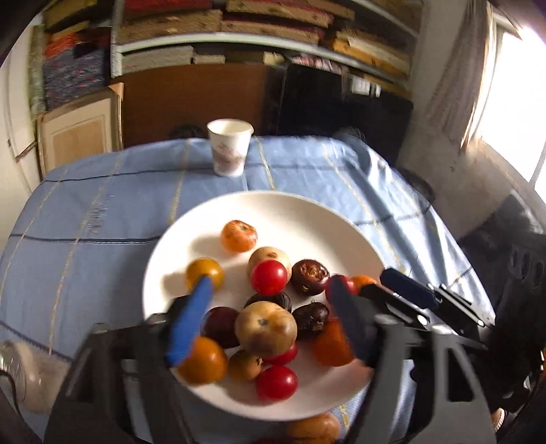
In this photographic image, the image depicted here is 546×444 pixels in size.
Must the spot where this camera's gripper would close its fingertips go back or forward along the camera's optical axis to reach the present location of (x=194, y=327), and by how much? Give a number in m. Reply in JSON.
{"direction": "back", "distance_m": 0.052}

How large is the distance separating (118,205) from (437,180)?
5.407 ft

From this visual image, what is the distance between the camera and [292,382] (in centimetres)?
12.4

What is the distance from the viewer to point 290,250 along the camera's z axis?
25.4 cm

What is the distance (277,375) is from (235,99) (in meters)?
1.144

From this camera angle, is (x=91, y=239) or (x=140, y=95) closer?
(x=91, y=239)

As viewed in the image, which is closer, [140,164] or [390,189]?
[140,164]

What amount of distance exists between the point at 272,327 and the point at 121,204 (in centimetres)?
29.0

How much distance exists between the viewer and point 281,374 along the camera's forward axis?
0.416 feet

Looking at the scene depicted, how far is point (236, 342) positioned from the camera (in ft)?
0.466

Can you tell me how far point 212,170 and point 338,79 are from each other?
3.252 ft

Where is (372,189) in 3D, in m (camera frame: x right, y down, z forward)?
(0.203, -0.071, 0.379)

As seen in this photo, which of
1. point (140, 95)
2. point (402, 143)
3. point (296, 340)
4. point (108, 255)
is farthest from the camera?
point (402, 143)

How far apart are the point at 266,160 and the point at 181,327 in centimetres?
37.3

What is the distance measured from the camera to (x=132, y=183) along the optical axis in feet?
1.005

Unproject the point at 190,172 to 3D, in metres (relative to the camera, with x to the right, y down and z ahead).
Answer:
(-0.141, -0.094, 0.348)

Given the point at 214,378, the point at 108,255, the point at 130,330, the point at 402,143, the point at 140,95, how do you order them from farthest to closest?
the point at 402,143 → the point at 140,95 → the point at 108,255 → the point at 214,378 → the point at 130,330

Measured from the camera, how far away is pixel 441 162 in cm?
102.9

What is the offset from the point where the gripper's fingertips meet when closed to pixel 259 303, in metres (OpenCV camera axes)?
(-0.008, 0.022, 0.014)

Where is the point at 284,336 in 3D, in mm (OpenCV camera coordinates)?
(10, 74, 125)

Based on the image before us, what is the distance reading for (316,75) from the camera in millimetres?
867

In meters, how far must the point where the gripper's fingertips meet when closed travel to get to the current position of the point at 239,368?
0.077

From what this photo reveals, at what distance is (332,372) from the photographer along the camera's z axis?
0.151m

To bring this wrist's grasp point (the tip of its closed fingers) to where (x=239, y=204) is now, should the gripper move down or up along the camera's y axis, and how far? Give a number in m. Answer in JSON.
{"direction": "up", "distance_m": 0.060}

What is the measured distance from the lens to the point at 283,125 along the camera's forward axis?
3.416ft

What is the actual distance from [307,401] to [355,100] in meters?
1.313

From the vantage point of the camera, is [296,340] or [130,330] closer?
[130,330]
